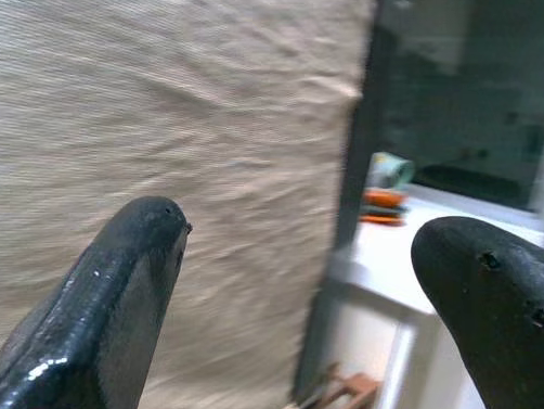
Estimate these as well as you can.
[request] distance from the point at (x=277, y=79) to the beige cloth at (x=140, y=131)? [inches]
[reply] 4.8 inches
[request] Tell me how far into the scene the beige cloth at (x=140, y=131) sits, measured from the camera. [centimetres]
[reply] 24.8 centimetres
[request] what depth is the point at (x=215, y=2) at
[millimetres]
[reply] 264 millimetres
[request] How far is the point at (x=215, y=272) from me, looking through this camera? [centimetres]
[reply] 31.6 centimetres
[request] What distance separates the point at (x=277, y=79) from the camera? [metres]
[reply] 0.323 metres
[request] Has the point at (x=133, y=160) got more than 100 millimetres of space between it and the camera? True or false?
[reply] true
